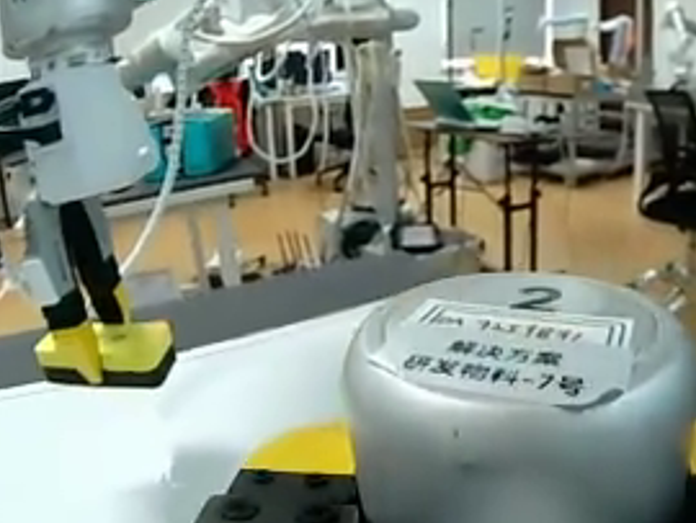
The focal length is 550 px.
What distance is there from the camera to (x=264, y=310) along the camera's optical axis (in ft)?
2.151

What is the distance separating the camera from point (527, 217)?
123.48 inches

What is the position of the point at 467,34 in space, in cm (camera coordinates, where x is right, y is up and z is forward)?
(98.8, 200.2, 444.8)

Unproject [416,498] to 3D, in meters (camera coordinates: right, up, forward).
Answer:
(0.007, -0.031, 0.067)

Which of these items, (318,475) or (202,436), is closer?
(318,475)

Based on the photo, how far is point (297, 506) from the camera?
8.2cm

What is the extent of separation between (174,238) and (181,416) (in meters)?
3.067

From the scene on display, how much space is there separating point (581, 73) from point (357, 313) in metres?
4.005

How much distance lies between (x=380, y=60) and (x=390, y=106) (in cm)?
20.4

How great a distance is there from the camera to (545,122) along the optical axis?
2.225 meters

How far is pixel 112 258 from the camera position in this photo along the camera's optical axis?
0.396 m

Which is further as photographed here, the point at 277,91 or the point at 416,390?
the point at 277,91

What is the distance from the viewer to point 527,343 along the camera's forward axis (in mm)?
70

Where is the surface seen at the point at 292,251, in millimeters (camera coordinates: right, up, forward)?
(-303, 50, 2957)

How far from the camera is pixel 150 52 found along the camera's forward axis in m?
1.406

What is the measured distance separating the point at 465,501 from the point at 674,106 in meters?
2.376

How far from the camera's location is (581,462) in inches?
2.25

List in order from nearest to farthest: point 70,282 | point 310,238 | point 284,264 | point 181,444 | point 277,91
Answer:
point 70,282
point 181,444
point 284,264
point 310,238
point 277,91

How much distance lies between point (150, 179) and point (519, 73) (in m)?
3.571

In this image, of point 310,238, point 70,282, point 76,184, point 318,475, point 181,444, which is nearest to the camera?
point 318,475

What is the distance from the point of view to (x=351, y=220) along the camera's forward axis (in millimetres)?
2460

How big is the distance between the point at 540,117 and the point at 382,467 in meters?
2.537

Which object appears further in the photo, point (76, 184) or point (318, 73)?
point (318, 73)
